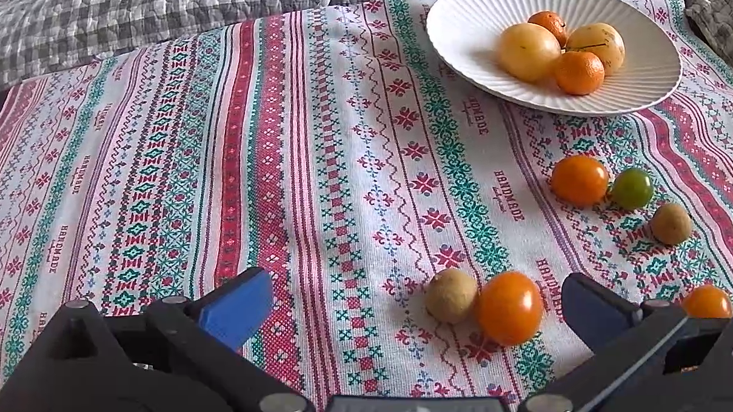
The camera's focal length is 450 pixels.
Tell me how far into the scene the orange tomato @ x=509, y=309 sits, measured from the camera. (in cm) Digits only. Answer: 19.9
Which is at a greater distance from the camera, the green tomato @ x=630, y=191 or the white ribbed plate @ x=465, y=22? Answer: white ribbed plate
Can you tell how far the small tan fruit @ x=448, y=298 is from the camera (cm)? Digits only. Answer: 20.8
the small tan fruit @ x=448, y=298, width
(in cm) Digits only. Answer: 2.4
